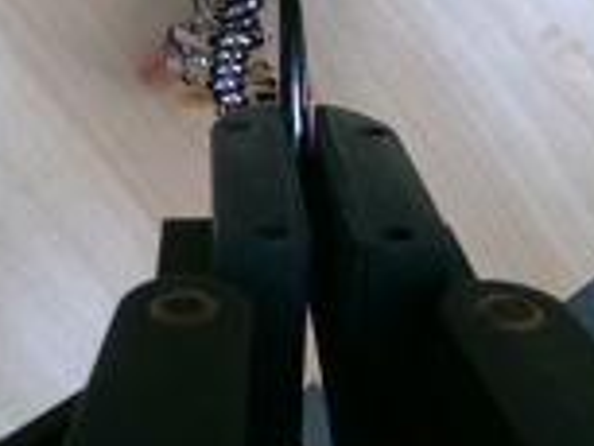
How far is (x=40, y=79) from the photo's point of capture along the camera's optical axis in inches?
10.29

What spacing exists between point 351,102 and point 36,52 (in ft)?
0.345

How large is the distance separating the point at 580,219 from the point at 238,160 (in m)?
0.249

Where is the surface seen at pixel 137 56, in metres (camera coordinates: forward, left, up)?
(0.266, 0.051, 0.054)

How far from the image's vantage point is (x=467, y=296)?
77mm

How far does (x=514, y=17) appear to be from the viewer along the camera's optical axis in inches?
11.42

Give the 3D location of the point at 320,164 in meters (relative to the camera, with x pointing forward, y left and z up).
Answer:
(0.103, -0.003, 0.007)

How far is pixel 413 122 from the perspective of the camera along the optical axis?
29.3 centimetres

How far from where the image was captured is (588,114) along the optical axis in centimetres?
30.7

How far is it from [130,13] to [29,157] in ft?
0.187

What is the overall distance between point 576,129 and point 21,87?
7.61 inches

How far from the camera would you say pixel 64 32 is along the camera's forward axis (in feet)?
0.848

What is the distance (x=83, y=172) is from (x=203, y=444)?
226 mm

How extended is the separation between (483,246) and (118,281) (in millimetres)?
131

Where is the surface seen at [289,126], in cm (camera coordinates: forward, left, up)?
(11.5, 0.1, 1.3)

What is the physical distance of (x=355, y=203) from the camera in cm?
8.7

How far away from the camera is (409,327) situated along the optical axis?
8.2 cm

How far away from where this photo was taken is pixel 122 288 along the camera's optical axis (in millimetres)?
288
